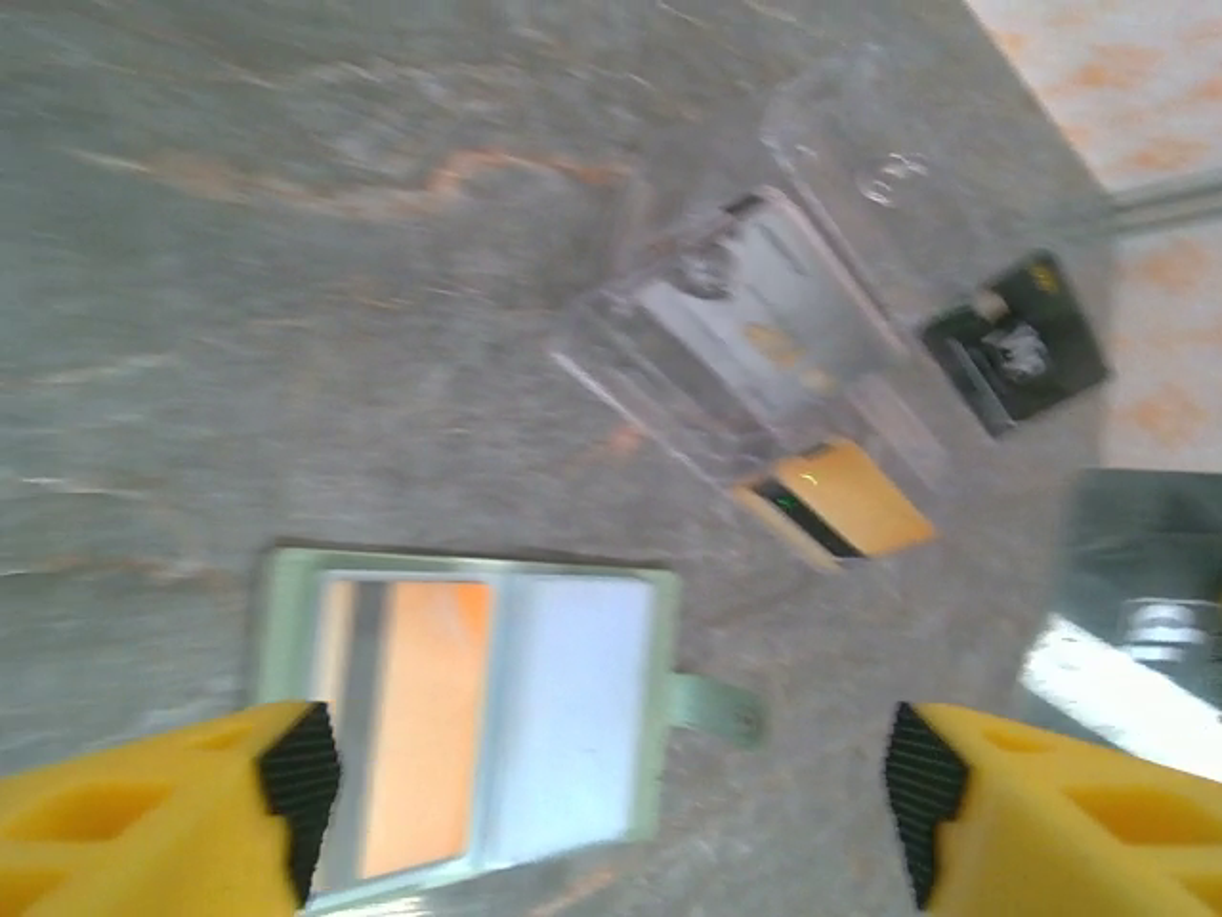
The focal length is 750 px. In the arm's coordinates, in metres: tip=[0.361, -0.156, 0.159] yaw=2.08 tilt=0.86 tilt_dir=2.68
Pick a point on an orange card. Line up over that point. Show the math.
Orange card: at (424, 719)
Going straight down, the gripper lands at: (243, 592)
Gap right in the image ≈ 0.050 m
Gap up in the image ≈ -0.044 m
Image right, in the arm's axes = (cos(yaw), sin(yaw)) = (cos(2.08), sin(2.08)) = (-0.487, 0.873)
Image up, in the arm's axes = (-sin(yaw), cos(yaw)) = (-0.873, -0.487)
Move = gap right × image right + gap up × image up = 0.050 × (-0.487, 0.873) + (-0.044) × (-0.873, -0.487) = (0.014, 0.065) m
Target = tip + move = (0.361, -0.156) + (0.014, 0.065) = (0.375, -0.091) m
Distance to move = √(0.014² + 0.065²) = 0.066 m
Already lined up (within 0.02 m)? 0.066 ≥ 0.02, so no
